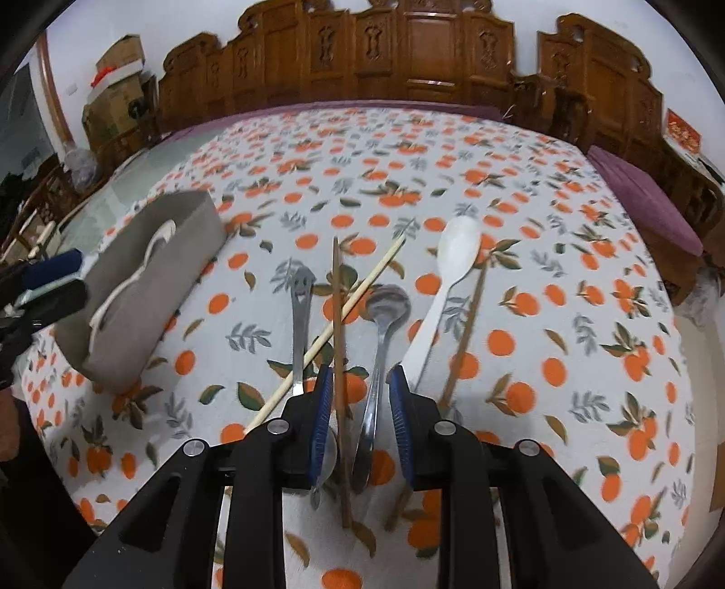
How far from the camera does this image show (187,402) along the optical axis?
0.16 metres

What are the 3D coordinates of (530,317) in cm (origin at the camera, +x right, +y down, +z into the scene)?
(12.6, 0.9, 17.9)

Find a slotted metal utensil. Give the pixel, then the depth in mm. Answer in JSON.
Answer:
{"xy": [301, 286], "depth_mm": 214}

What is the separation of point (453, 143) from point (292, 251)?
314mm

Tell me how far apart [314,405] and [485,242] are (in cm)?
20.8

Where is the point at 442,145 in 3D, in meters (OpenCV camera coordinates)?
(0.124, -0.244, 0.361)

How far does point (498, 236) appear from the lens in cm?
23.1

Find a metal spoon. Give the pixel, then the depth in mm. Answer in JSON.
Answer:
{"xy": [387, 301], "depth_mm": 193}

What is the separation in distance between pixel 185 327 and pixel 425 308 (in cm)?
19.3

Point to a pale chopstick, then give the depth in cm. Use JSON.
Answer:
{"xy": [362, 286], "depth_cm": 20.5}

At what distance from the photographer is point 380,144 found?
0.37 m

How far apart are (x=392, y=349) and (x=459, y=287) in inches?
2.85

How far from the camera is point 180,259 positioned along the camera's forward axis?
20.4 cm

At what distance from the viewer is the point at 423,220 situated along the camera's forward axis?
25.0 cm

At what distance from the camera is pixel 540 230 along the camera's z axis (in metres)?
0.23

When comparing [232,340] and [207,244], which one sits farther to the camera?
[207,244]

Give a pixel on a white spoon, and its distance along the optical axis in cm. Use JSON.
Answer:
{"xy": [457, 249], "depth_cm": 20.8}

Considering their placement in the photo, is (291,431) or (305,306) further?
(305,306)

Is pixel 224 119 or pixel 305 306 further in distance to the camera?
pixel 224 119

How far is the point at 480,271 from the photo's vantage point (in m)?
0.21

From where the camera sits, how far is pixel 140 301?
0.554 ft
